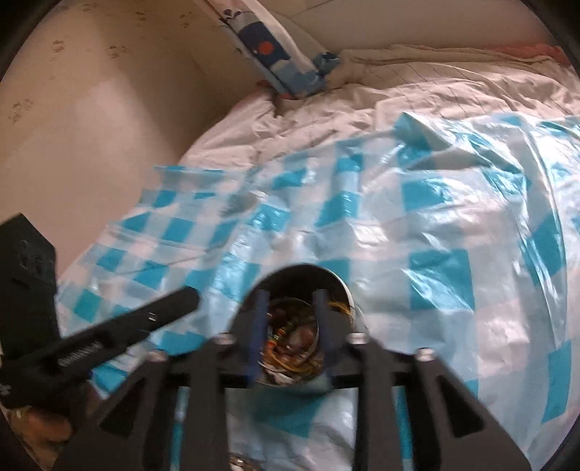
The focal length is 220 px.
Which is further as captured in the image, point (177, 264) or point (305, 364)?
point (177, 264)

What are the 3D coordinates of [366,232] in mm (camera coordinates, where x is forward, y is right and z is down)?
(221, 78, -11)

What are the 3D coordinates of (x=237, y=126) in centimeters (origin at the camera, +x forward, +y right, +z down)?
(58.3, -15.8, -34.7)

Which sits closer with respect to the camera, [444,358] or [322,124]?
[444,358]

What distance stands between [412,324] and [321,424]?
0.319 ft

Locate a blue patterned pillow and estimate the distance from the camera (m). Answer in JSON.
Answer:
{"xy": [276, 54], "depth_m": 0.566}

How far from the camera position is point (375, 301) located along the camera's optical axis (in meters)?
0.17

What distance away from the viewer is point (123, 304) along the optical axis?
27.5cm

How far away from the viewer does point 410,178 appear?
242mm

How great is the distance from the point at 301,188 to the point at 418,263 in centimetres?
23.9

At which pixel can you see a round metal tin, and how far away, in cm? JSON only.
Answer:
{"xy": [305, 267], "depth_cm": 17.4}

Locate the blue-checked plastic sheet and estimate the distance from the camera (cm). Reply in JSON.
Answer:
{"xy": [435, 225], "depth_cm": 17.8}

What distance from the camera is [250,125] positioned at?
0.58 meters

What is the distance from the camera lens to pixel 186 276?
0.32 meters

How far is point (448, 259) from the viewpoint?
15.1cm

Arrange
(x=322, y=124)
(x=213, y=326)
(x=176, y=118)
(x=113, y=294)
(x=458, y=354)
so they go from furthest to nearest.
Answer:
1. (x=176, y=118)
2. (x=322, y=124)
3. (x=113, y=294)
4. (x=213, y=326)
5. (x=458, y=354)

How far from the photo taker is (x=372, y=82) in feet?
1.90

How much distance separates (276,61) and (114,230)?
723mm

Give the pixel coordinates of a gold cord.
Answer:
[341,308]

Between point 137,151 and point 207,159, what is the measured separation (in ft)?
1.29

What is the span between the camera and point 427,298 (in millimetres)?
142
